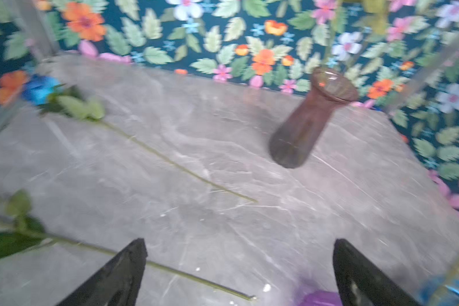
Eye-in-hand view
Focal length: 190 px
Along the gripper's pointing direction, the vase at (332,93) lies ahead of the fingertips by 300 mm.
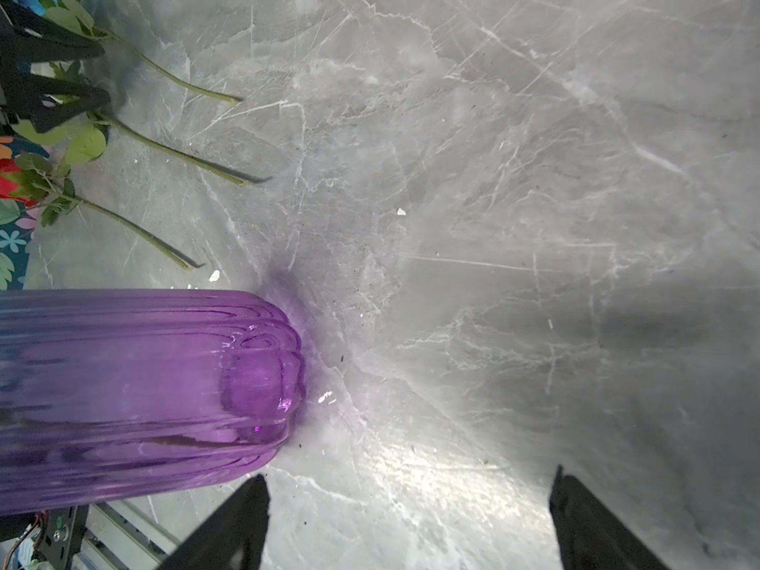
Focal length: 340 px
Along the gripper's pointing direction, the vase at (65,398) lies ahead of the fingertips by 45 mm.
